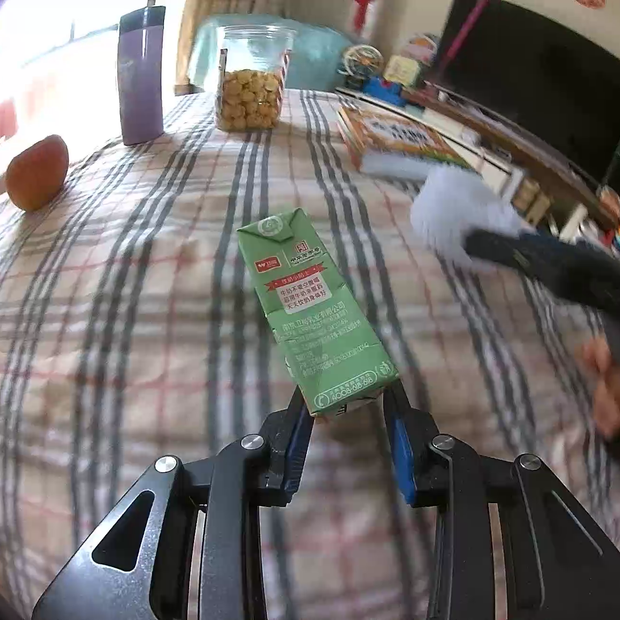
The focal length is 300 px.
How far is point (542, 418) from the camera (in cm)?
15.0
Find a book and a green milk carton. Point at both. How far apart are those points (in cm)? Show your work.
Book: at (385, 145), depth ≈ 29.1 cm
Green milk carton: at (337, 360), depth ≈ 9.5 cm
Offset across the image ≈ 21.0 cm
Depth offset = 29.1 - 9.5 = 19.6 cm
Distance = sqrt(offset across the image^2 + depth offset^2) = sqrt(21.0^2 + 19.6^2) = 28.7 cm
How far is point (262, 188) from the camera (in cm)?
22.9
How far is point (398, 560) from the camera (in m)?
0.10
